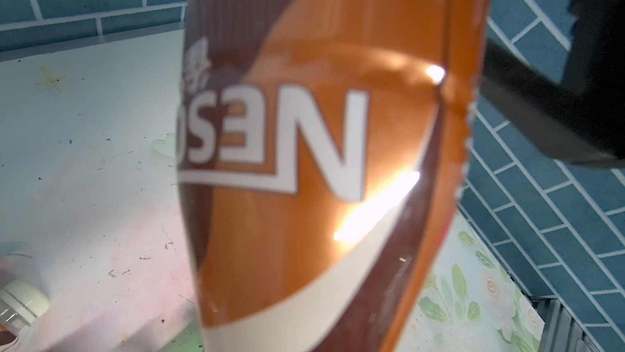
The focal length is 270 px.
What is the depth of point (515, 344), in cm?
43.9
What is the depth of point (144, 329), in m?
0.254
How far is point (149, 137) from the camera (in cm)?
32.4
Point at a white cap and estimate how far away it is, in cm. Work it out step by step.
Location: (24, 298)
Edge pixels: (8, 284), (42, 314)
Size in the image = sqrt((42 - 8)^2 + (314 - 284)^2) = 45 px
Physical size: about 3.2 cm
Depth = focal length * physical size / size in the image = 270 * 3.2 / 45 = 19.2 cm
